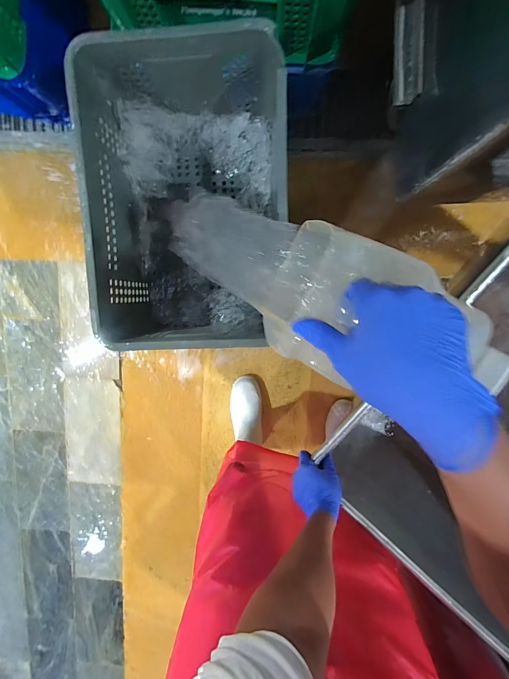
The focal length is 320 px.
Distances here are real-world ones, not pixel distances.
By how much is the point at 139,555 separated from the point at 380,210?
1.506 m

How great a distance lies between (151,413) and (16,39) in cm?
104.0

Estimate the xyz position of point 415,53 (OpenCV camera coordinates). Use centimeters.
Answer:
(32.1, -57.0, 63.8)

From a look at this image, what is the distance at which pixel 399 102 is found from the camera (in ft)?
2.186

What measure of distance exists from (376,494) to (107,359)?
3.034ft

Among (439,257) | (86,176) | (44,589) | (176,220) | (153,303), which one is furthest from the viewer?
(44,589)

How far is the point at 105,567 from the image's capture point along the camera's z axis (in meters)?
1.218

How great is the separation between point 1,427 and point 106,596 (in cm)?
77.4

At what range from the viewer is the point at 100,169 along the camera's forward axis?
584 mm

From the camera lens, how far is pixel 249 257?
485 millimetres

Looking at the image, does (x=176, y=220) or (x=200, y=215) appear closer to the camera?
(x=200, y=215)

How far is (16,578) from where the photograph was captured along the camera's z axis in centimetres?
125.2

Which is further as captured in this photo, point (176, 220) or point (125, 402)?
point (125, 402)

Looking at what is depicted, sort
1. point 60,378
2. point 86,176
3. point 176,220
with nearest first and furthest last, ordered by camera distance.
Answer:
point 86,176, point 176,220, point 60,378

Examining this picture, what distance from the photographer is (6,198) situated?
1018mm

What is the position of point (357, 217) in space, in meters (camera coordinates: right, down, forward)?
(0.331, -0.393, 1.030)

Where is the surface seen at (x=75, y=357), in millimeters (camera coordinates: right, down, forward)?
(-633, 63, 1109)

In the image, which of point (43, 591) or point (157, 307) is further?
point (43, 591)

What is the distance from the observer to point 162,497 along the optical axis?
1.159 metres

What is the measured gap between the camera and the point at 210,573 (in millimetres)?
505

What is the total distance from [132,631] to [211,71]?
183.8cm

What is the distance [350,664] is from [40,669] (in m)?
1.656

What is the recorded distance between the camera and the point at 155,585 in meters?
1.234
